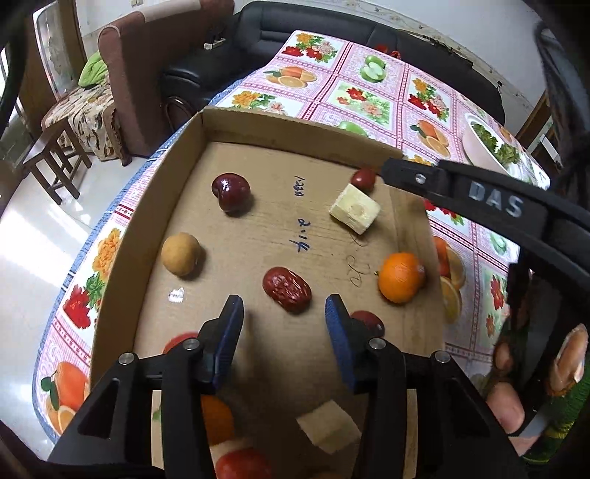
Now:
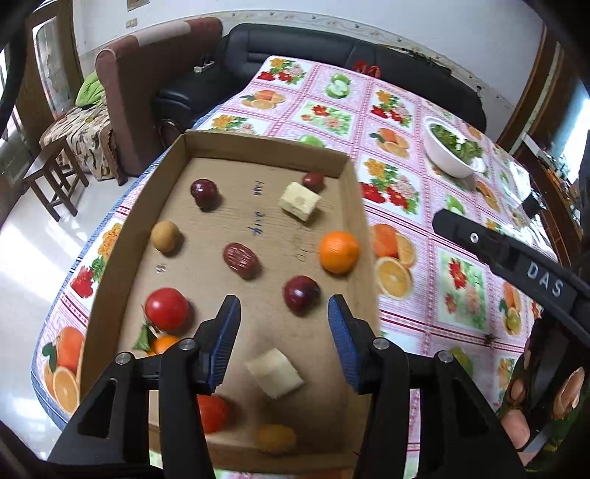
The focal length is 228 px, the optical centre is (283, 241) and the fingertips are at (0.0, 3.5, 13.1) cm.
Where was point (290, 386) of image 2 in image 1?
[348, 440]
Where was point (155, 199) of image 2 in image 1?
[165, 197]
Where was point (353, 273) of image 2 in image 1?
[414, 302]
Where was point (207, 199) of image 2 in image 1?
[235, 201]
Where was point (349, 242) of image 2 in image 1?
[415, 267]
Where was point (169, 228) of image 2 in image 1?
[186, 244]
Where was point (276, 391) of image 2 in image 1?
[333, 448]
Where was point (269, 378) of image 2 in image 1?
[325, 434]
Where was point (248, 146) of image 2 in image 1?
[283, 130]
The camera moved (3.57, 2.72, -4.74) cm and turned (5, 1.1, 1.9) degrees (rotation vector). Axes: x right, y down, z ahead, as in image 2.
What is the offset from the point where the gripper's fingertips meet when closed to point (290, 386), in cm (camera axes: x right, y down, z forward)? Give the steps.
In image 1: (348, 440)
Lens distortion: too large to triangulate
Estimated depth ≈ 12.7 cm
Right of the camera ≈ 0.5 cm
Down from the camera ≈ 9.4 cm
From the fingertips = (right, down, depth) - fingertips = (0.5, 9.4, 12.7) - (0.0, 3.5, 13.1) = (0.5, 5.9, -0.4) cm
Between the fingers? no
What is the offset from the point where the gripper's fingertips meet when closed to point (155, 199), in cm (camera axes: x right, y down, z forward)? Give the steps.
In image 1: (165, 197)
Lens distortion: too large to triangulate
Estimated depth ≈ 20.2 cm
Right of the camera ≈ -13.1 cm
Down from the camera ≈ -4.2 cm
From the fingertips = (right, down, depth) - fingertips = (-13.1, -4.2, 20.2) - (0.0, 3.5, 13.1) = (-13.1, -7.7, 7.1) cm
Between the fingers? no
